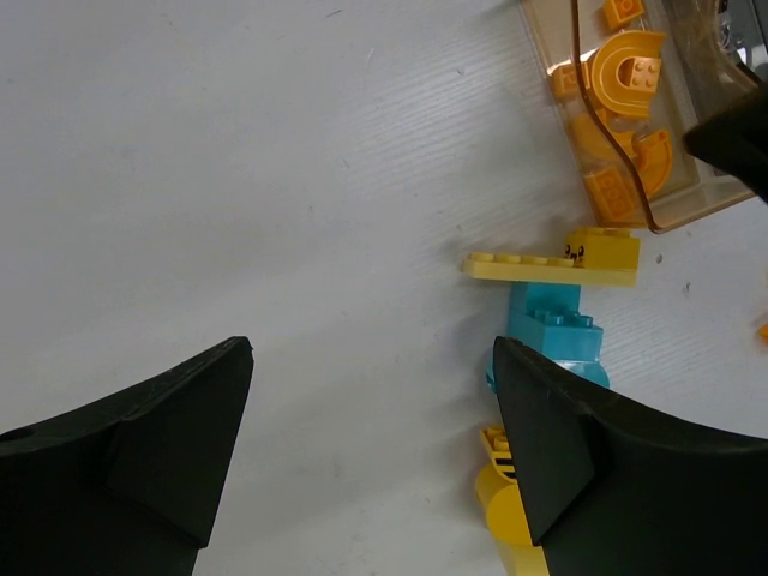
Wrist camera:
Would moving the gripper 4 cm in its pointing direction leave it still before the teal lego at (x=545, y=321)?
Yes.

Align with the orange arch lego at (x=625, y=66): left or right?
Right.

I need to center on the teal lego at (x=545, y=321). Shift left or right?
Right.

what's the forward distance to the orange arch lego at (x=625, y=66) from the fingertips along the approach axis
19.6 cm.

